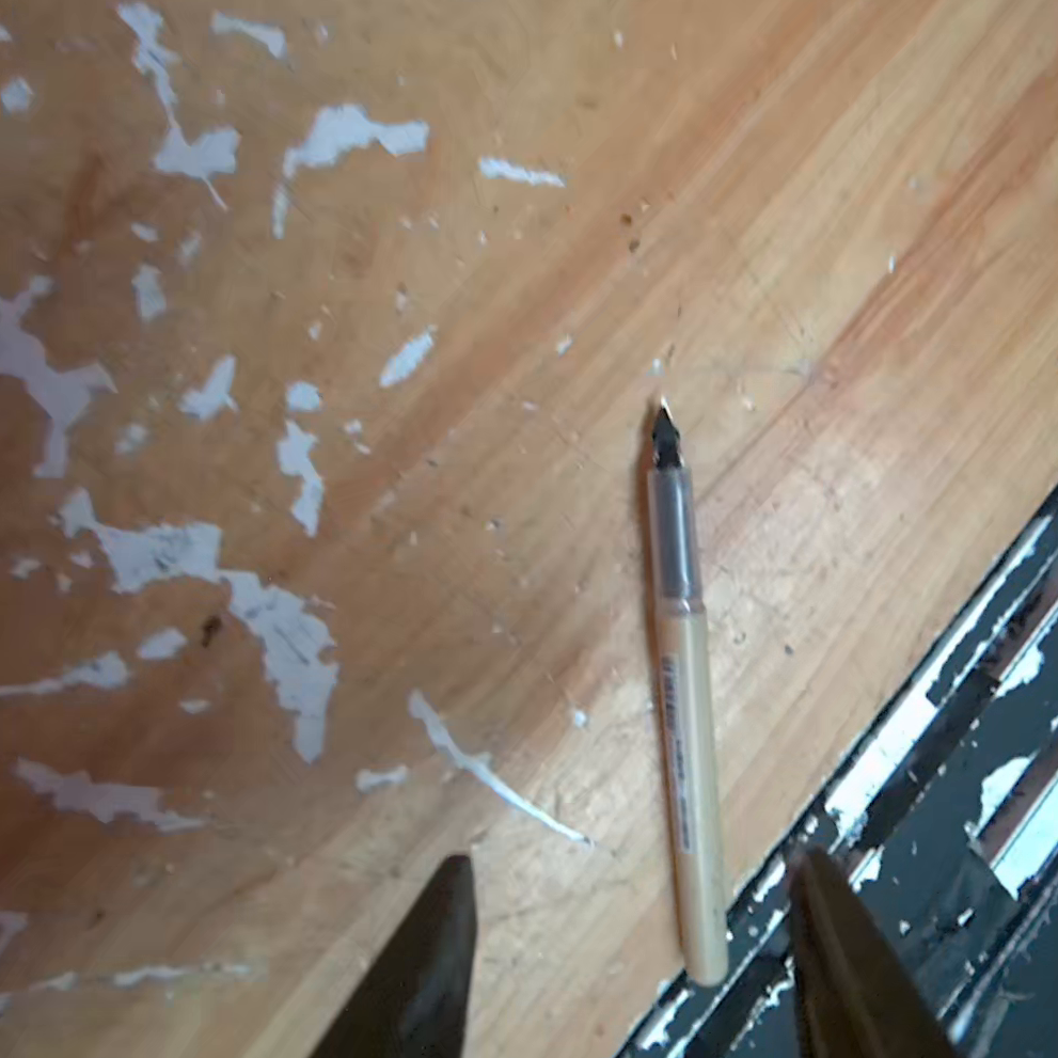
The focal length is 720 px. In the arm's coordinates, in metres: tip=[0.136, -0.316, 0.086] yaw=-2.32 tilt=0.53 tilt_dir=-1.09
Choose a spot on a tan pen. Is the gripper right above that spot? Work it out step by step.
Tan pen: pixel (677, 577)
Going straight down, the gripper lands at: (558, 725)
Error right in the picture ≈ 0.027 m
Error up in the picture ≈ 0.032 m
Picture right, in the arm's axes = (cos(yaw), sin(yaw)) = (cos(-2.32), sin(-2.32)) = (-0.681, -0.732)
Picture up, in the arm's axes = (-sin(yaw), cos(yaw)) = (0.732, -0.681)
Move = error right × picture right + error up × picture up = 0.027 × (-0.681, -0.732) + 0.032 × (0.732, -0.681) = (0.005, -0.042) m
Goal = tip + move = (0.136, -0.316) + (0.005, -0.042) = (0.141, -0.358) m
Distance to move = √(0.005² + (-0.042)²) = 0.042 m
Lined up (within 0.02 m)? 0.042 ≥ 0.02, so no
